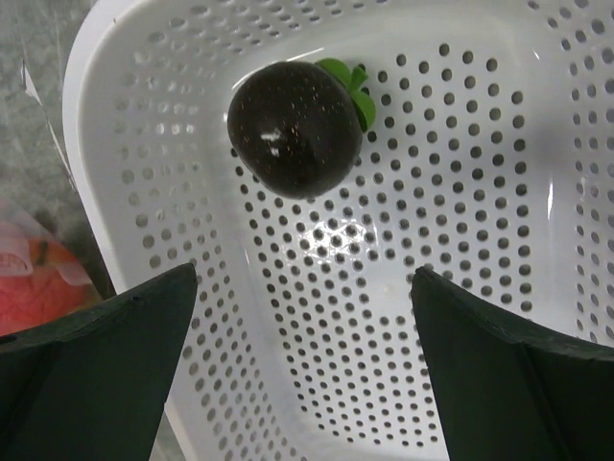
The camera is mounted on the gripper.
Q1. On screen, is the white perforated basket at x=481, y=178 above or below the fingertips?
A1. The white perforated basket at x=481, y=178 appears above the fingertips in the frame.

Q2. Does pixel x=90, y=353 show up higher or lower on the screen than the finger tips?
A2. In the image, pixel x=90, y=353 appears lower than the finger tips.

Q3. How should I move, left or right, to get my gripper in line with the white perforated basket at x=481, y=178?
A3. Right.

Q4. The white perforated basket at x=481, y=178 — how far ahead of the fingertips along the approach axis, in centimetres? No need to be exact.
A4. Around 7 cm to go.

